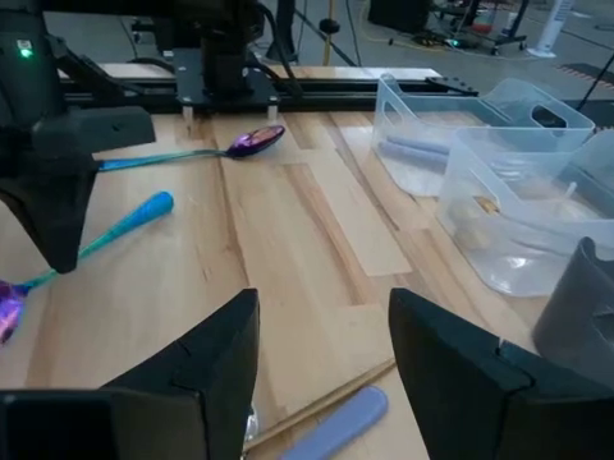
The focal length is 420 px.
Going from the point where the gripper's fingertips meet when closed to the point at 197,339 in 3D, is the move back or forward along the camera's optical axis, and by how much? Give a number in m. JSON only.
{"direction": "back", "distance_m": 0.036}

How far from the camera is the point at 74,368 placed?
9.39 inches

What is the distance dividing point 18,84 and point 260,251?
19.5cm

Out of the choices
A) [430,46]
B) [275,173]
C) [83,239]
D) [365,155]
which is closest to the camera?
[83,239]

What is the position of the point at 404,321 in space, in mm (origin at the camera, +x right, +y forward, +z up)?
(23, 97, -21)

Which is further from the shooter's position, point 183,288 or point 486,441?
point 183,288

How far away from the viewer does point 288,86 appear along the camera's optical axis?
572mm

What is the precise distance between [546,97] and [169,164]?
1.401 feet

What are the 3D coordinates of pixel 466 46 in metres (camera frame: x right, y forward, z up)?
(1.508, 3.981, 1.743)

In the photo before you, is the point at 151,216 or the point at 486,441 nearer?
the point at 486,441

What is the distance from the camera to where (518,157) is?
0.422 meters

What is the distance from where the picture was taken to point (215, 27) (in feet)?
1.536

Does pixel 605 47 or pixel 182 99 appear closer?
pixel 182 99

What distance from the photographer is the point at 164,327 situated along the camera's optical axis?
0.270m

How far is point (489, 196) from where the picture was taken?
0.323 meters

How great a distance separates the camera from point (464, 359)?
0.071m

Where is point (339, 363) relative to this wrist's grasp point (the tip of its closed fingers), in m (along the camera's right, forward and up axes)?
(0.014, 0.157, -0.066)

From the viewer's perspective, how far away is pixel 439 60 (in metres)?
3.603

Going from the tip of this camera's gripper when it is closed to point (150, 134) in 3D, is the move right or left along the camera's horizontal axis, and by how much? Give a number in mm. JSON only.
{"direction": "left", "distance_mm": 96}

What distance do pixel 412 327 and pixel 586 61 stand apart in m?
5.075

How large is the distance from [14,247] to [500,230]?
36.5 centimetres

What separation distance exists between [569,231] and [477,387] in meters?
0.259

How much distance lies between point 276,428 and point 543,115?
1.504 ft

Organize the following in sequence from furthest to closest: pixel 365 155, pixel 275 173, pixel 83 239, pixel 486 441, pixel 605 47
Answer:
pixel 605 47 → pixel 365 155 → pixel 275 173 → pixel 83 239 → pixel 486 441

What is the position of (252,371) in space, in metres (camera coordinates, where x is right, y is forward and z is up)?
(-0.012, 0.092, -0.031)

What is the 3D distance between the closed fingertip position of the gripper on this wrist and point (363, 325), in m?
0.192

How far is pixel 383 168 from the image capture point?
1.536 ft
